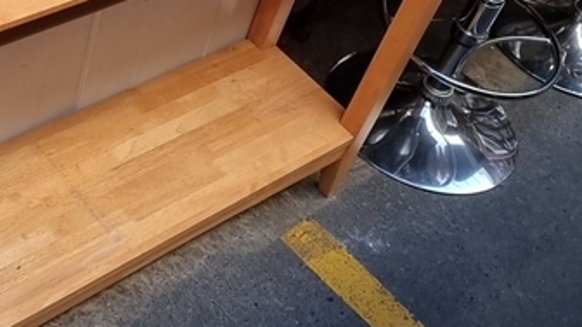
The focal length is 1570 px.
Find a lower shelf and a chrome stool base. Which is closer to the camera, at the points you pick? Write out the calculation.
Lower shelf: at (78, 208), depth ~ 231.4 cm
Chrome stool base: at (433, 134), depth ~ 281.4 cm
Depths: 231.4 < 281.4
Closer: lower shelf
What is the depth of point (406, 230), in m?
2.672
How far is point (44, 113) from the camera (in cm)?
240.7
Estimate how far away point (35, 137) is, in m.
2.391
